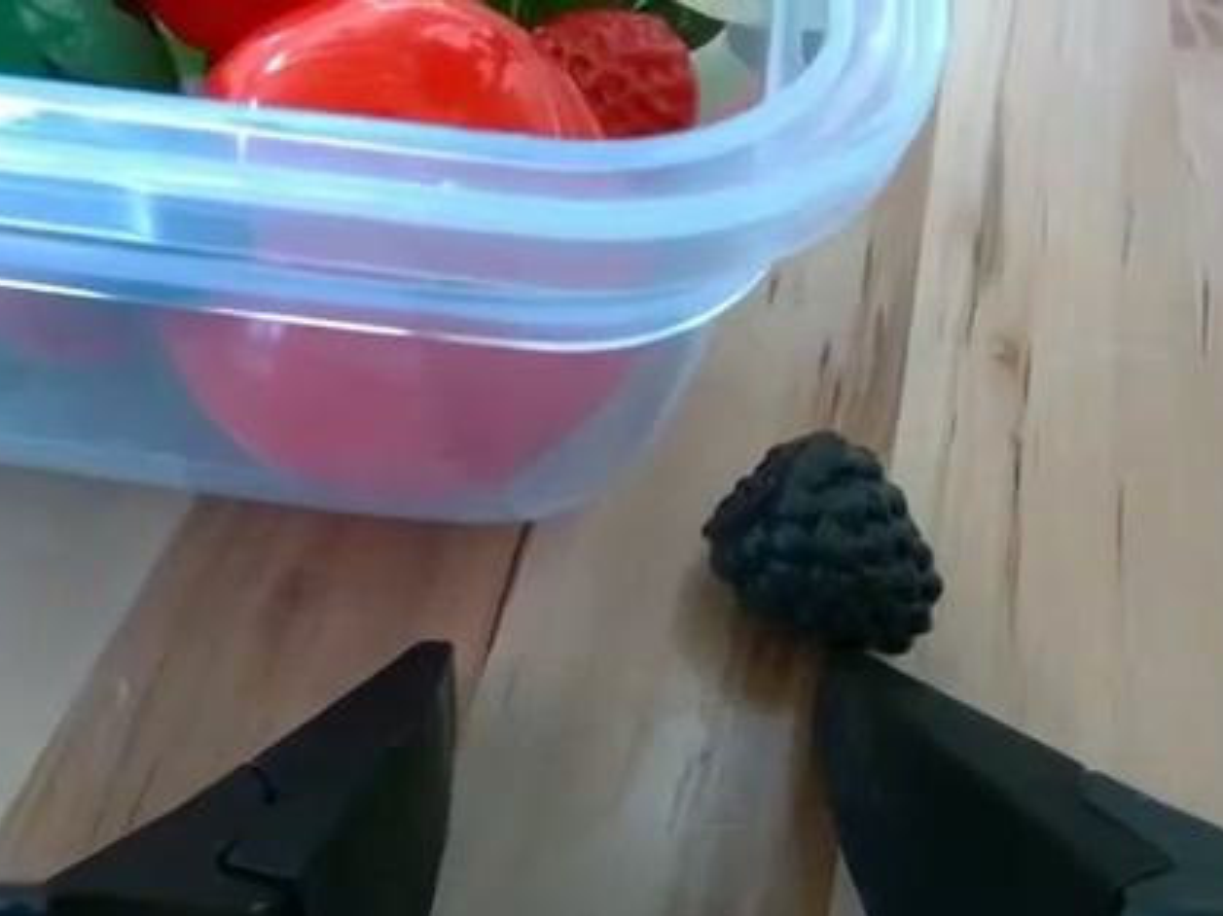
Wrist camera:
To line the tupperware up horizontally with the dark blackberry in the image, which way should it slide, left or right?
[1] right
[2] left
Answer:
[1]
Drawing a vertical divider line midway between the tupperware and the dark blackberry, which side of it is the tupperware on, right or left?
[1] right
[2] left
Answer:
[2]
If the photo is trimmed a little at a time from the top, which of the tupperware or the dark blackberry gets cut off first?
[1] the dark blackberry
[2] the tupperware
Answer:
[2]
